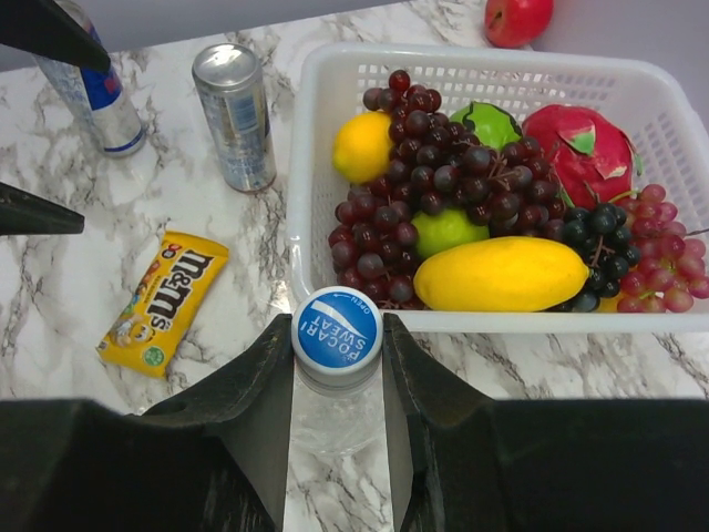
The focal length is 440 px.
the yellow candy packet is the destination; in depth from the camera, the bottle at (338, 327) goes farther
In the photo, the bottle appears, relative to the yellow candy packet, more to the right.
